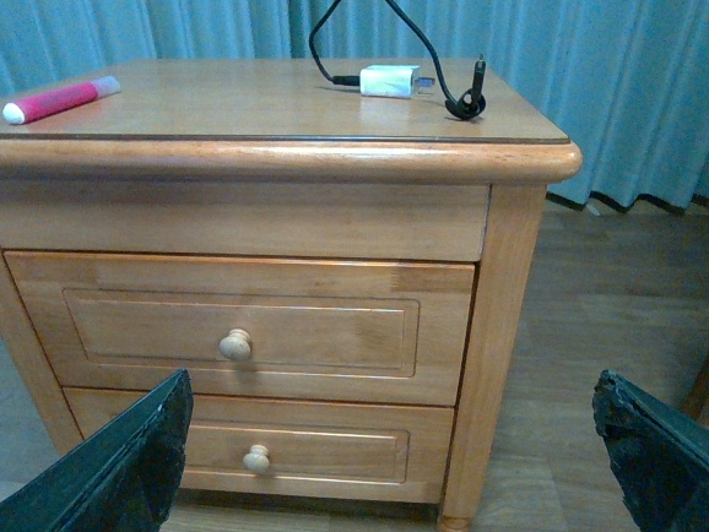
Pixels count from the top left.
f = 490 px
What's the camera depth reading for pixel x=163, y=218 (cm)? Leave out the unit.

35.8

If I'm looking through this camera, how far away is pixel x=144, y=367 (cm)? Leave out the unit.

44.0

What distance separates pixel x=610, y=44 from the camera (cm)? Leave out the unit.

118.5

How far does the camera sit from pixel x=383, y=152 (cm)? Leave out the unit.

31.3

